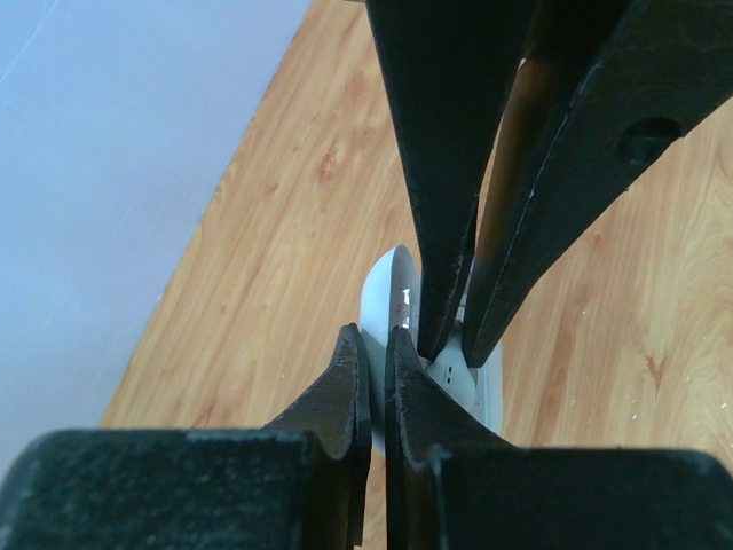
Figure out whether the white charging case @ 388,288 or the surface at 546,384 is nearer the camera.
The white charging case @ 388,288.
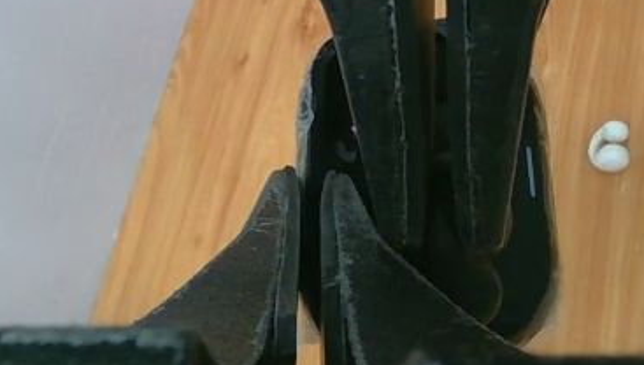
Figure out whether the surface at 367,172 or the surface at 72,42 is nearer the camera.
The surface at 367,172.
